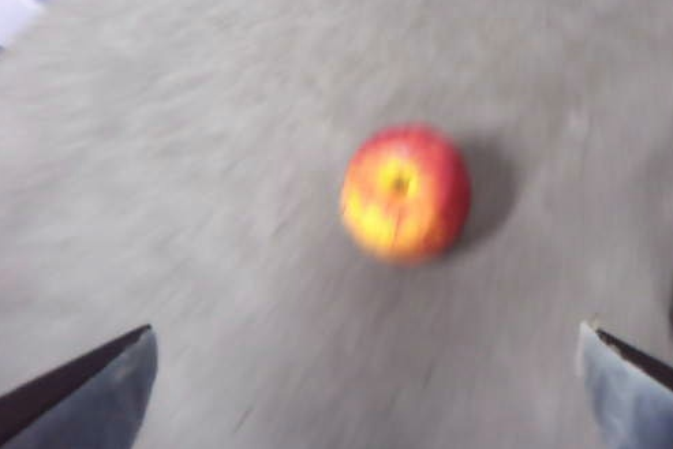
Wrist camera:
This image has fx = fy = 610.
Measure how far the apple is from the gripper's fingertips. approx. 19.5 centimetres
